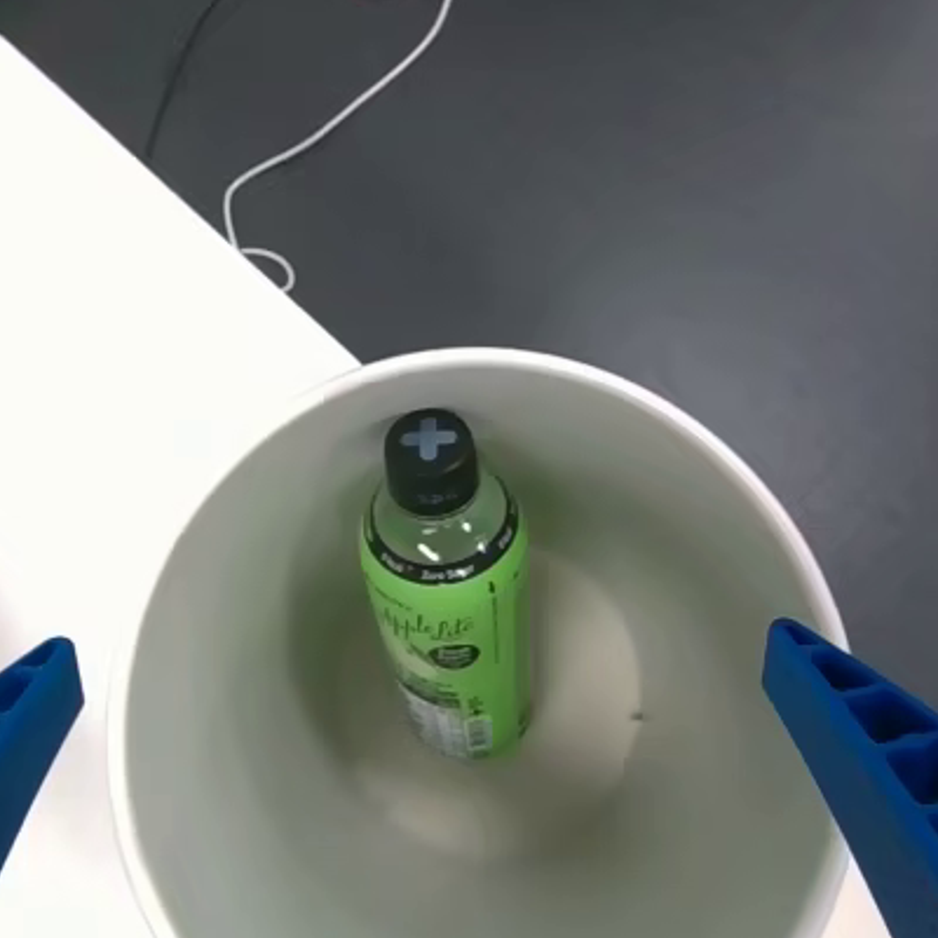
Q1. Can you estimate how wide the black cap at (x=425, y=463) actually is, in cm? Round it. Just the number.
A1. 3

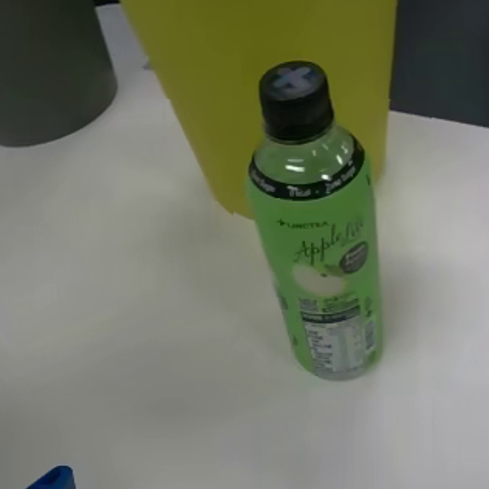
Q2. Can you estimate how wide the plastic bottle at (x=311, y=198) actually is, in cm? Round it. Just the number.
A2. 6

